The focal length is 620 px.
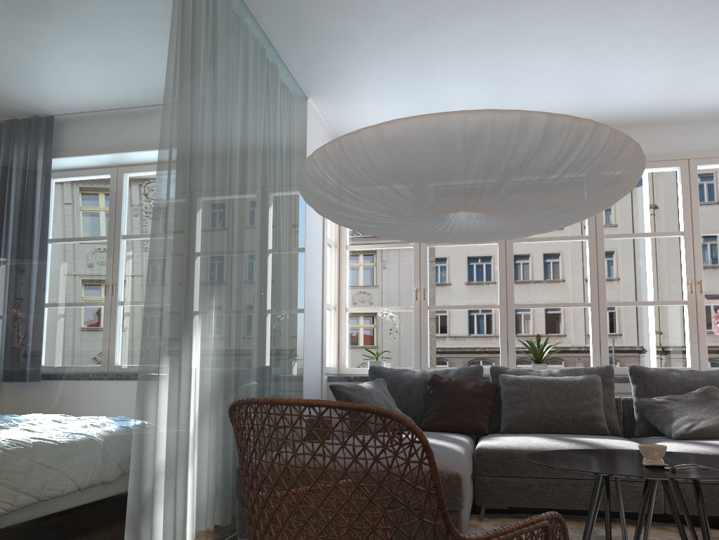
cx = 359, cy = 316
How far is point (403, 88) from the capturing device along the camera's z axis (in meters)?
4.31

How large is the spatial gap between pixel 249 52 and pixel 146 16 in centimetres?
108

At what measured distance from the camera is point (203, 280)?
2808mm

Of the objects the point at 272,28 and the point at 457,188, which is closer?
the point at 457,188

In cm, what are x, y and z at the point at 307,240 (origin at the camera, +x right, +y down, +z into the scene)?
(-37, -54, 439)

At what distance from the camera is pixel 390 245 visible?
5.21 metres

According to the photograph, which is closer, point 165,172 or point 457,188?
point 457,188

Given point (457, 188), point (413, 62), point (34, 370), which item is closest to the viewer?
point (34, 370)

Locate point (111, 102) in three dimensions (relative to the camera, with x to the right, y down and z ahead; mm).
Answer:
(-859, -743, 2155)

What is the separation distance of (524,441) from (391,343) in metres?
59.4

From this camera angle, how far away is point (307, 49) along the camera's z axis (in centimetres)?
381

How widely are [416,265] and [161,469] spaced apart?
3139 mm

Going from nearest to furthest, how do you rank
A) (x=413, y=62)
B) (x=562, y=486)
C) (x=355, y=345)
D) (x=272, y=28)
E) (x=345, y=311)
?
(x=562, y=486) < (x=272, y=28) < (x=413, y=62) < (x=345, y=311) < (x=355, y=345)

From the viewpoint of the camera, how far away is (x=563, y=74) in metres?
4.10

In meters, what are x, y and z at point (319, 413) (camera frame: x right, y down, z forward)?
(-0.08, 0.20, 1.29)

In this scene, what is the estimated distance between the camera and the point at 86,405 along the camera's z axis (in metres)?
1.99

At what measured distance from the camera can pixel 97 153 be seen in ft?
6.79

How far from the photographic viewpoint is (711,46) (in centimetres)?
376

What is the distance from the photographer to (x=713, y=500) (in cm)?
312

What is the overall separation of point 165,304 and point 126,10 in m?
1.09

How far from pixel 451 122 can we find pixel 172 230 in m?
1.22

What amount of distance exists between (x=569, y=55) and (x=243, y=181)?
7.23ft

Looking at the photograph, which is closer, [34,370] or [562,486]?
[34,370]
